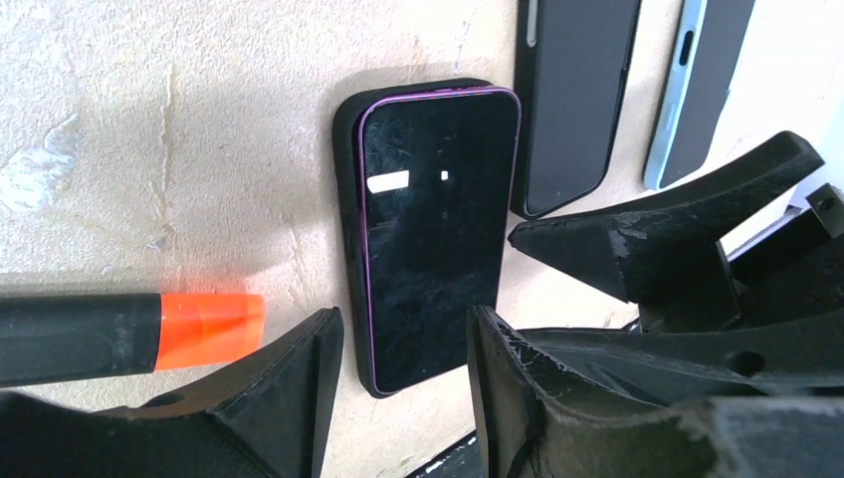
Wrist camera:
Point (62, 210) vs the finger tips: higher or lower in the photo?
In the photo, point (62, 210) appears higher than the finger tips.
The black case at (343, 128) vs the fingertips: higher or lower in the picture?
The black case at (343, 128) is higher in the picture.
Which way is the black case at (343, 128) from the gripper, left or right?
Left, no doubt.
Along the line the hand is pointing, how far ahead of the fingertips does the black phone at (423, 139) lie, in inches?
About 2.1 inches, forward only.
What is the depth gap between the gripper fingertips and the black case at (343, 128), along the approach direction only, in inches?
Roughly 1.8 inches ahead of the tips.
